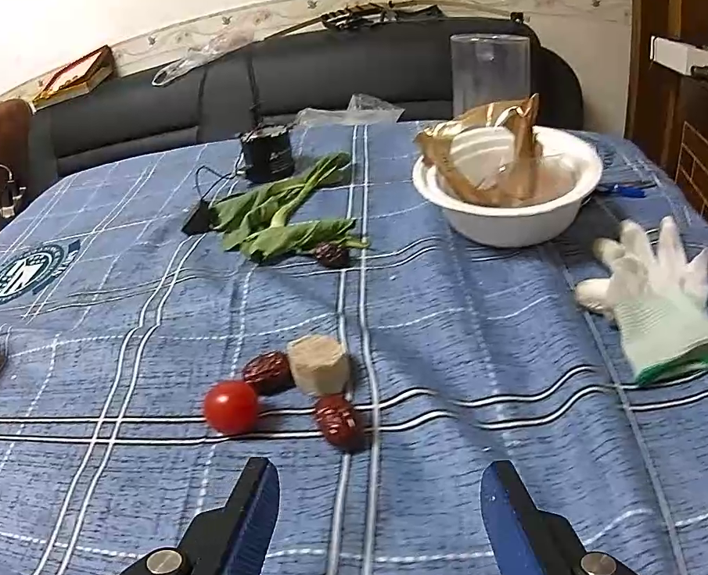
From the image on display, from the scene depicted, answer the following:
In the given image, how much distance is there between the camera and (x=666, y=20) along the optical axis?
35.20 inches

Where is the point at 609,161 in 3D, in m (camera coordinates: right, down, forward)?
(0.276, -0.146, 0.463)

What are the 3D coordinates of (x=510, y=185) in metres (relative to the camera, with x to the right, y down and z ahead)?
(0.113, -0.077, 0.333)

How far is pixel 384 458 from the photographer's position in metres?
0.214

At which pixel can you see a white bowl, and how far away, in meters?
(512,218), 0.308 meters

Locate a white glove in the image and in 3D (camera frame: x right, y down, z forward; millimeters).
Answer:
(658,290), at (187, -3, 254)

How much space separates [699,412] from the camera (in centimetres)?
20.1

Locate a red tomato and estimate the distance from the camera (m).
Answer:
(231, 405), 0.230 m

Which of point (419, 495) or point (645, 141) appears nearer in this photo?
point (419, 495)

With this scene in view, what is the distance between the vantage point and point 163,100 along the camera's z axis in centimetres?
131.7

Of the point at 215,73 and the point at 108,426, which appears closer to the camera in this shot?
the point at 108,426

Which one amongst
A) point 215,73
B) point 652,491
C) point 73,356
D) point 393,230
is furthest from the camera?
point 215,73

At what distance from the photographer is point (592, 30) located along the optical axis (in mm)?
1219

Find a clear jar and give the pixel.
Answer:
(490,74)

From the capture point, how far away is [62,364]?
0.305 metres

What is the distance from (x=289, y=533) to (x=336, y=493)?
0.093 feet

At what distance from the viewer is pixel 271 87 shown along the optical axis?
126.8 centimetres

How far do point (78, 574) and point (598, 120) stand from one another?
1642 millimetres

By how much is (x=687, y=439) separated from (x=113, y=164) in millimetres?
798

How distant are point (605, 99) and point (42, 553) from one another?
1.662 m

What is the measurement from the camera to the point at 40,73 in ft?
5.040

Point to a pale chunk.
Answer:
(317,363)
